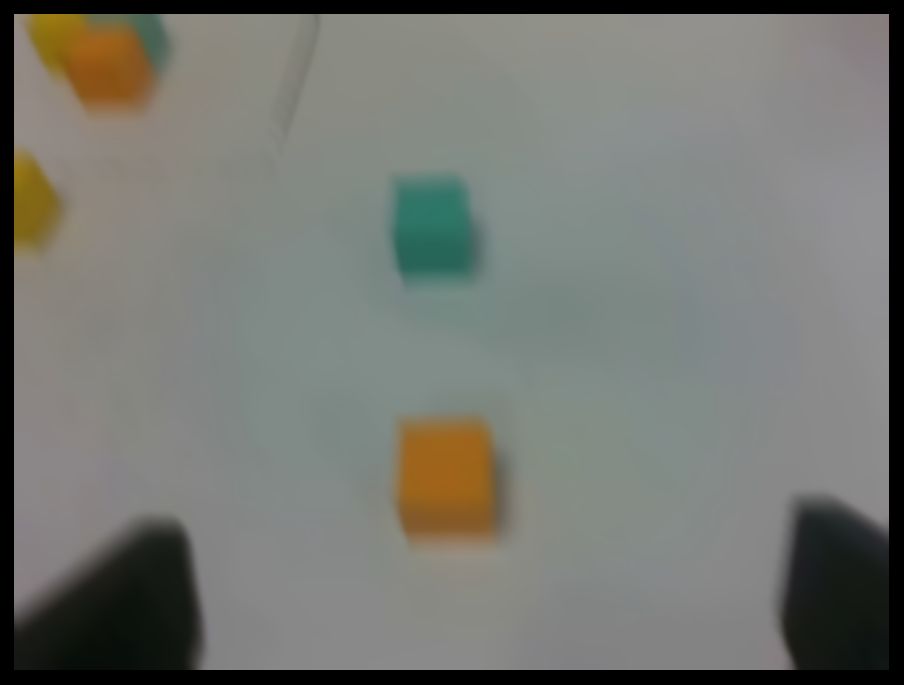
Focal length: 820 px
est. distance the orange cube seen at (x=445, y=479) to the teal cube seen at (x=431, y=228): 15.1 centimeters
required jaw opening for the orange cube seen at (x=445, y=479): 4.1 centimeters
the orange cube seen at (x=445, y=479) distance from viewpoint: 34.9 centimeters
